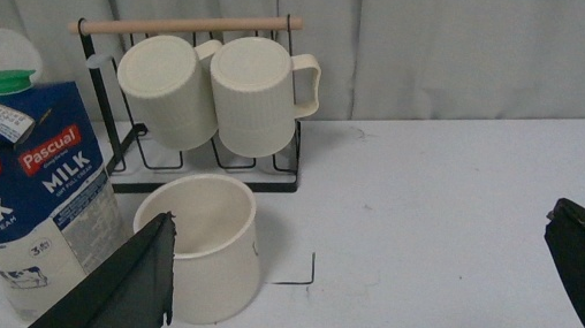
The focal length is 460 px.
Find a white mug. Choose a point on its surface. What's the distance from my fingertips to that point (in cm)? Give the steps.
Where the fingertips would meet: at (341, 215), depth ≈ 10.0 cm
White mug: at (252, 69), depth ≈ 41.7 cm
Ahead = object depth - fingertip depth = 41.7 - 10.0 = 31.7 cm
Right of the fingertips ≈ -5.6 cm
Down from the fingertips ≈ -6.2 cm
Distance = √(ahead² + right² + down²) = √(31.7² + (-5.6)² + (-6.2)²) = 32.8 cm
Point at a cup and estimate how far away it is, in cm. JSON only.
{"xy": [217, 271], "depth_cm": 33.5}
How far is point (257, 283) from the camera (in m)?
0.39
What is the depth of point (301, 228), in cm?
45.9
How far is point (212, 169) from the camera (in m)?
0.54
